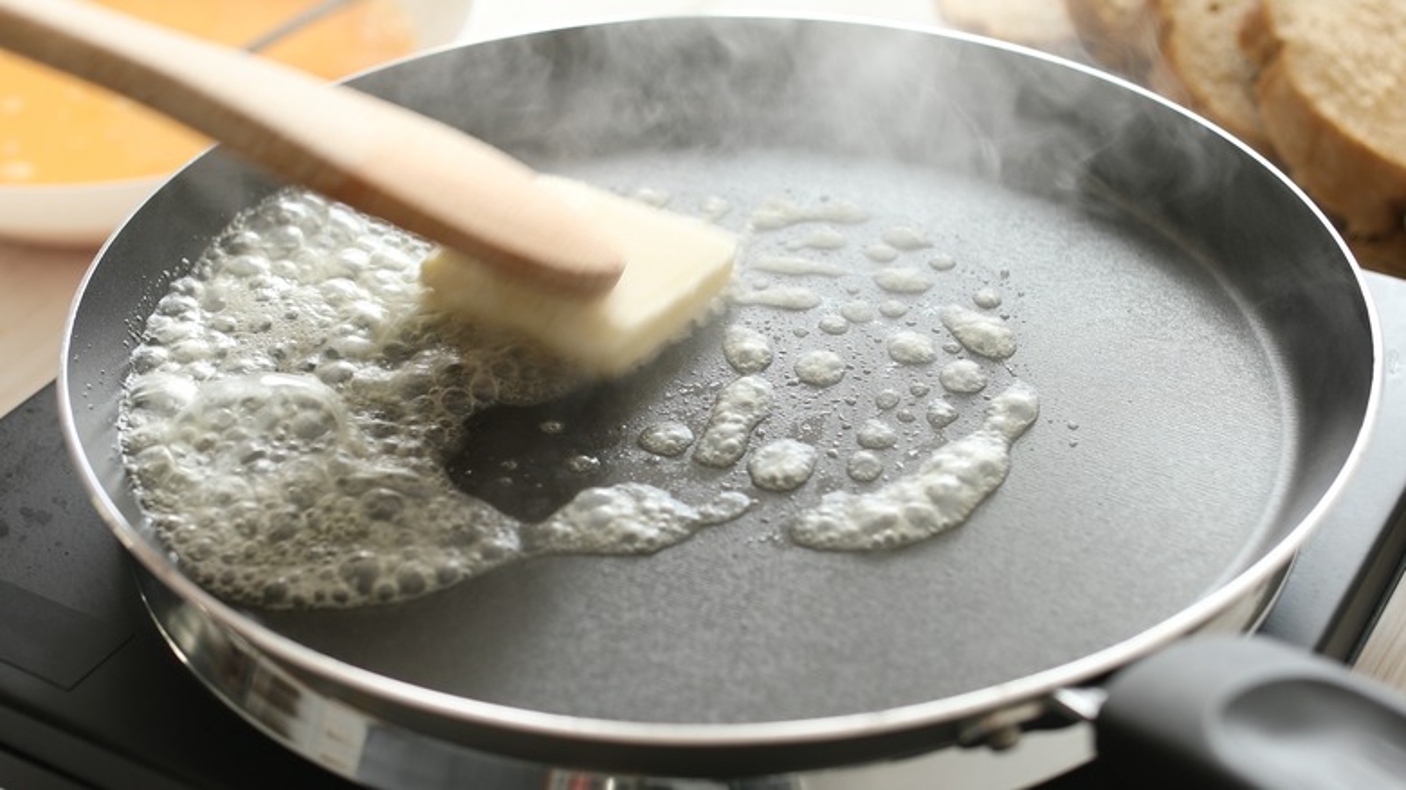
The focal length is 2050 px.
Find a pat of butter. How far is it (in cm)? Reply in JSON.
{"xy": [608, 318], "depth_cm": 42.3}
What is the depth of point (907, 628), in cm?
37.6
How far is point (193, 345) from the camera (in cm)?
43.4
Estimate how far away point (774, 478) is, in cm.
40.5
